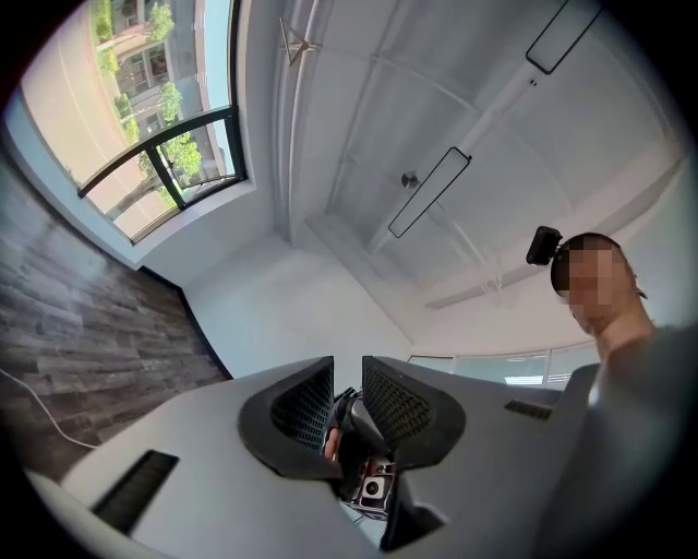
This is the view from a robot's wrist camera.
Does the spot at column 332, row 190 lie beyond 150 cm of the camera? yes
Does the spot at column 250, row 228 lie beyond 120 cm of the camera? yes
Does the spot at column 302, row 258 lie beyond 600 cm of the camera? no
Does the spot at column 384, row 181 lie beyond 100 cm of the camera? yes
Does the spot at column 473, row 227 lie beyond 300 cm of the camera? no
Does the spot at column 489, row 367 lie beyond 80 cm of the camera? yes
